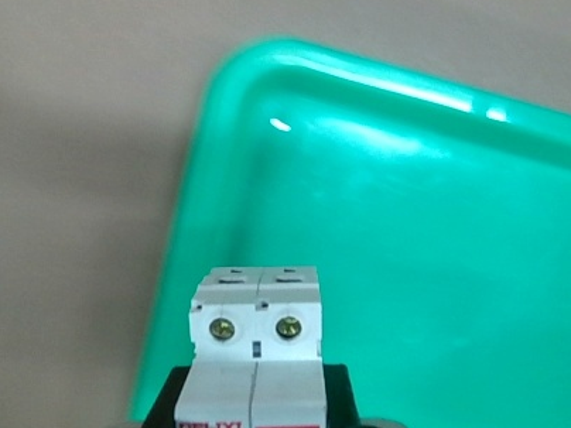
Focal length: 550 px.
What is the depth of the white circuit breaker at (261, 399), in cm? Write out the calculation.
True span: about 3.5 cm
Edge pixels: (178, 399), (325, 399)
Span in the image = 325 - 178 = 147 px
Depth = focal length * true span / span in the image = 550 * 3.5 / 147 = 13.1 cm
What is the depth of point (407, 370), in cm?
30.7
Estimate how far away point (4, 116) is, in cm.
27.7
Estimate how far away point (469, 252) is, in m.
0.30
